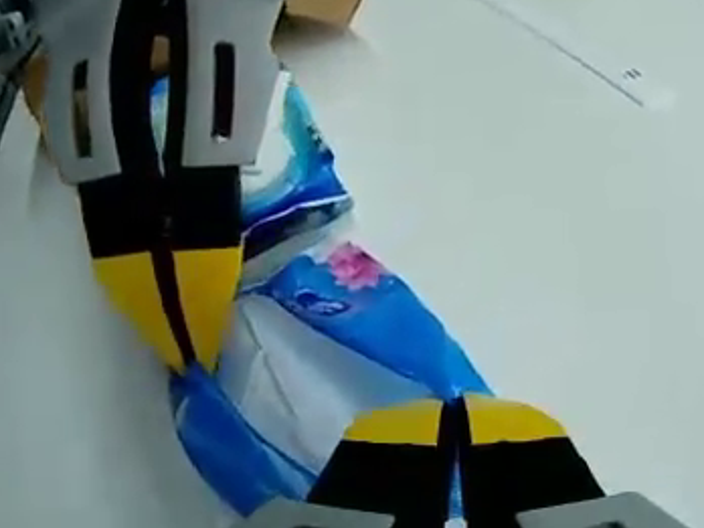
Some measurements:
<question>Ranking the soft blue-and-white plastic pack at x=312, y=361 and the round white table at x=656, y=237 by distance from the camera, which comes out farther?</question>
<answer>the round white table</answer>
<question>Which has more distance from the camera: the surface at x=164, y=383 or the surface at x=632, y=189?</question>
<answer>the surface at x=632, y=189</answer>
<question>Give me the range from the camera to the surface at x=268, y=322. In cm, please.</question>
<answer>roughly 15.4cm</answer>
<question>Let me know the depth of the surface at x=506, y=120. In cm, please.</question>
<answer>roughly 27.2cm</answer>
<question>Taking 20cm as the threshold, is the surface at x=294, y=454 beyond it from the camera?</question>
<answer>no</answer>
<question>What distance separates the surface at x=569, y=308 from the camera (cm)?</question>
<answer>roughly 19.2cm</answer>
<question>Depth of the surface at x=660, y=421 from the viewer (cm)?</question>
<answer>roughly 15.2cm</answer>
